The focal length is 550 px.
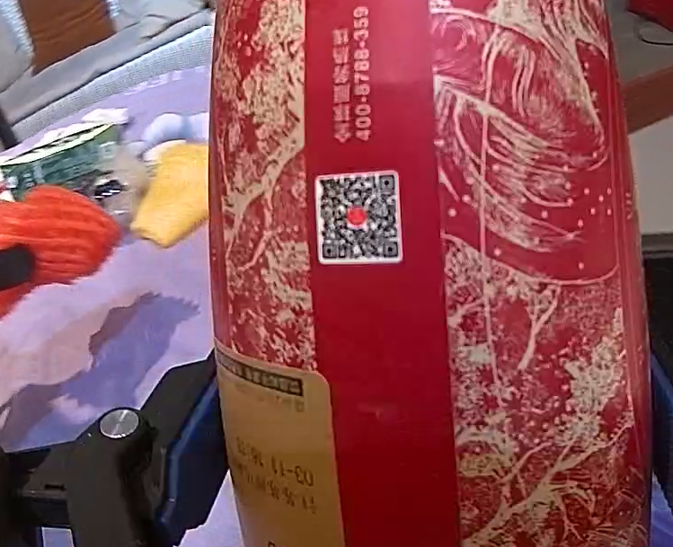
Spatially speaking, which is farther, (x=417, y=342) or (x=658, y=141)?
(x=658, y=141)

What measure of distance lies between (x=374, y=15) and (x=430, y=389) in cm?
5.1

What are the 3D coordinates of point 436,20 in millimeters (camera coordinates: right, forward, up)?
(13, 68, 34)

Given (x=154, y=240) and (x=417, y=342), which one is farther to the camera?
(x=154, y=240)

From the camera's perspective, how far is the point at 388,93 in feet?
0.23

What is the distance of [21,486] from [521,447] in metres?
0.08

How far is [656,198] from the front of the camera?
107.4 cm

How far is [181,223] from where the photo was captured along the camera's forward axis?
1.252 feet

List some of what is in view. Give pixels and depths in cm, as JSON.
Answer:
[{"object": "tall red paper cup", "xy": [430, 220], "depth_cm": 7.0}]

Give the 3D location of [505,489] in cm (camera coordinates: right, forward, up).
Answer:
(2.2, 7.0, -3.0)

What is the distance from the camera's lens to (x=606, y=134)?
0.07 metres

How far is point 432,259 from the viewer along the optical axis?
0.07 metres

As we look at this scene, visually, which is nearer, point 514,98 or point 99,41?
point 514,98

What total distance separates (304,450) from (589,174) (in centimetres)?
5.7

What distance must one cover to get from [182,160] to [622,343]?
39.1 cm

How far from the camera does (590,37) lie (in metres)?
0.07

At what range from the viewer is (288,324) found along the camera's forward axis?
7.7cm

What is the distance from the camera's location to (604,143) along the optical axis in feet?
0.24
